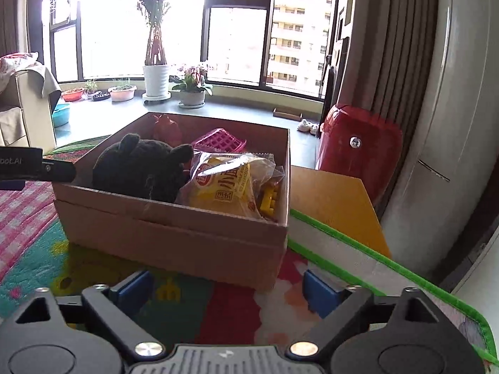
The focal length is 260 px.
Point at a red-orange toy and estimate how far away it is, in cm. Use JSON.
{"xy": [166, 126], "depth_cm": 31.8}
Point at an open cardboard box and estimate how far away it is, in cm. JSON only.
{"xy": [187, 228], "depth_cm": 18.1}
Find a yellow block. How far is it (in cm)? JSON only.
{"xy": [268, 197], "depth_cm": 22.8}
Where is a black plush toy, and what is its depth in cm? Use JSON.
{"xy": [141, 168], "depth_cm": 21.1}
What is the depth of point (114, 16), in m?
2.393
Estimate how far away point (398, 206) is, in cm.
84.6
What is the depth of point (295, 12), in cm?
202.9
